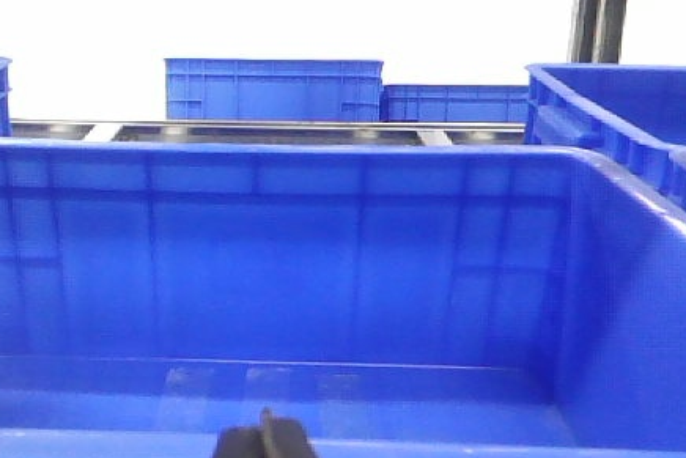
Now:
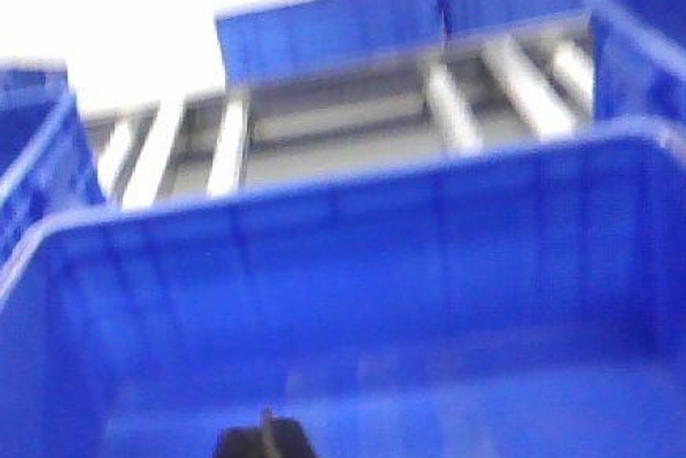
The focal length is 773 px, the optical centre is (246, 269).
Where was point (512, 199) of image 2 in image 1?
[435, 205]
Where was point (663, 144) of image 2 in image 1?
[591, 162]
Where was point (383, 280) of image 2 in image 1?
[292, 273]
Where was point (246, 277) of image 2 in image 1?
[149, 242]
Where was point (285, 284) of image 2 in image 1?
[189, 257]
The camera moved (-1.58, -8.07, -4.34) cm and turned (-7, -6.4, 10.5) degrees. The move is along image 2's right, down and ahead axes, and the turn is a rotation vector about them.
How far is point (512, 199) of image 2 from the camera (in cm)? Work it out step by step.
Match in image 1: (435, 205)
Lens distortion: small
Corrected for the turn = (435, 205) rotated by (7, 6.4, -10.5) degrees = (509, 61)
Shift in y = 61 - 199 = -138 px
Pixels from centre = 61 - 269 = -208 px
Depth = (focal length × move down - pixels from centre × move ahead) / shift = (773 × (-8.07) - (-208) × (-4.34)) / (-138) = (-6238.11 - 902.72) / (-138) = -7140.83 / (-138) = 51.7 cm
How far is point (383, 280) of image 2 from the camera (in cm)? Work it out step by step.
Match in image 1: (292, 273)
Lens distortion: small
Corrected for the turn = (292, 273) rotated by (7, 6.4, -10.5) degrees = (371, 161)
Shift in y = 161 - 280 = -119 px
Pixels from centre = 161 - 269 = -108 px
Depth = (focal length × move down - pixels from centre × move ahead) / shift = (773 × (-8.07) - (-108) × (-4.34)) / (-119) = (-6238.11 - 468.72) / (-119) = -6706.83 / (-119) = 56.4 cm
